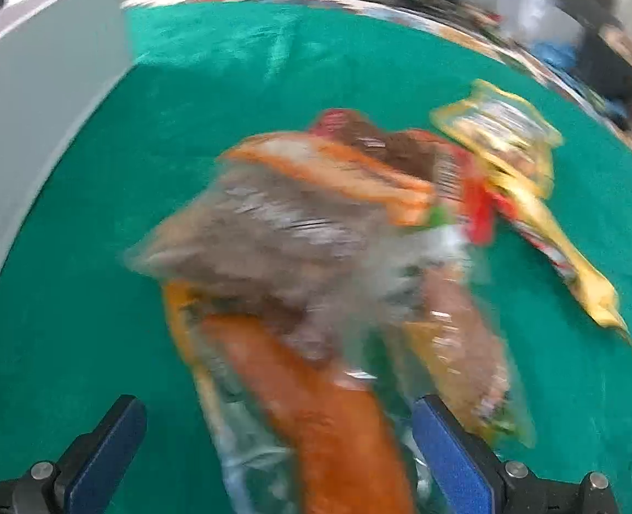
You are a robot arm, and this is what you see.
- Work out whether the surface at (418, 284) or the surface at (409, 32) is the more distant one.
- The surface at (409, 32)
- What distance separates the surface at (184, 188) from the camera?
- 0.159 metres
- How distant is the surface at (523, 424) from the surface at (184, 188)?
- 0.204 metres
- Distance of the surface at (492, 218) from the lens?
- 0.186 metres
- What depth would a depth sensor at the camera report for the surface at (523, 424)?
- 0.124 metres
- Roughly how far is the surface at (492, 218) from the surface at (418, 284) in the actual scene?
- 0.094 metres
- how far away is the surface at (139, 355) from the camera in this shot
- 0.113 metres
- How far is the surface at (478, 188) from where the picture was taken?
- 0.188 metres
